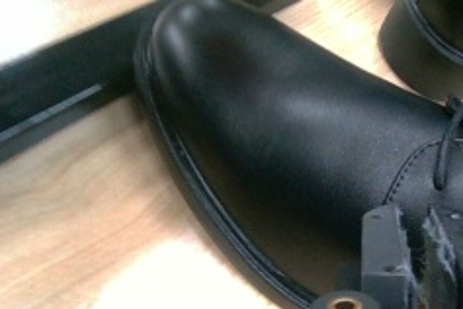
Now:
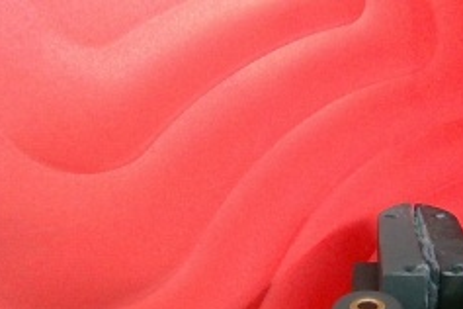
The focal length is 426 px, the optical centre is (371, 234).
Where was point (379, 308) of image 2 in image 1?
on the gripper
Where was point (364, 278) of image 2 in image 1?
on the gripper
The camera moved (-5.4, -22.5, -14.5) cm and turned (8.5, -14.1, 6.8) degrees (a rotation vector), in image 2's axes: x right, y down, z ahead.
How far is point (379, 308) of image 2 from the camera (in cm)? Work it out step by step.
Match in image 1: it moves with the camera, so can't triangulate
Estimated depth ≈ 7.3 cm
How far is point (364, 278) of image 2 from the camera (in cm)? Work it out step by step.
Match in image 1: it moves with the camera, so can't triangulate
Estimated depth ≈ 9.1 cm
